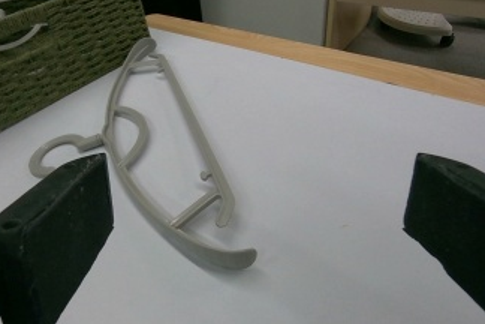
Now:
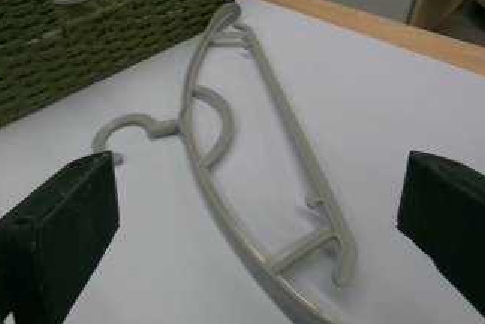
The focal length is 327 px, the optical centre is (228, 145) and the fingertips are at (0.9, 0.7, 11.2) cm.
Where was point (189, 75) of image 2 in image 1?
[112, 99]
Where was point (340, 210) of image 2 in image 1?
[224, 178]
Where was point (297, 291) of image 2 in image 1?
[191, 237]
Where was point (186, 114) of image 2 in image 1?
[109, 129]
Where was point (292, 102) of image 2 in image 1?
[196, 109]
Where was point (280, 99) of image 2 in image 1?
[185, 107]
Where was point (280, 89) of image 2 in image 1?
[186, 100]
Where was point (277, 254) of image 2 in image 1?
[178, 215]
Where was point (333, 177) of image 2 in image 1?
[224, 158]
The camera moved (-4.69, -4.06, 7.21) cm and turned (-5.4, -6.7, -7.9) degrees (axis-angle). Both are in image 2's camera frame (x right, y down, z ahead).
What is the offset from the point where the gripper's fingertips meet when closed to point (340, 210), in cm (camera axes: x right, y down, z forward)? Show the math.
In image 1: (224, 178)
Lens distortion: small
Corrected for the turn = (224, 178) rotated by (5.4, 6.7, 7.9) degrees = (260, 149)
Disparity in x = 260 - 340 = -80 px
Pixels from centre = 260 - 228 = 32 px
Depth = (focal length * move right - pixels from centre * move ahead) / disparity = (327 * (-4.69) - 32 * 7.21) / (-80) = (-1533.63 - 230.72) / (-80) = -1764.35 / (-80) = 22.1 cm
Right of the camera = (x - centre x) * depth / focal length = (340 - 228) * 22.1 / 327 = 7.6 cm
Down from the camera = (y - centre y) * depth / focal length = (210 - 145) * 22.1 / 327 = 4.4 cm
Offset = (right, down, depth) - fingertips = (7.6, 4.4, 22.1) - (0.9, 0.7, 11.2) = (6.7, 3.7, 10.9) cm
Is that point where the fingertips would close? no
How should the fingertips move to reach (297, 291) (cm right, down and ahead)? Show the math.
In image 1: (191, 237)
Lens distortion: small
Corrected for the turn = (191, 237) rotated by (5.4, 6.7, 7.9) degrees = (220, 201)
Disparity in y = 201 - 291 = -90 px
Pixels from centre = 201 - 145 = 56 px
Depth = (focal length * move down - pixels from centre * move ahead) / disparity = (327 * (-4.06) - 56 * 7.21) / (-90) = (-1327.62 - 403.76) / (-90) = -1731.38 / (-90) = 19.2 cm
Right of the camera = (x - centre x) * depth / focal length = (297 - 228) * 19.2 / 327 = 4.1 cm
Down from the camera = (y - centre y) * depth / focal length = (291 - 145) * 19.2 / 327 = 8.6 cm
Offset = (right, down, depth) - fingertips = (4.1, 8.6, 19.2) - (0.9, 0.7, 11.2) = (3.2, 7.9, 8.0) cm
Is that point where the fingertips would close? no
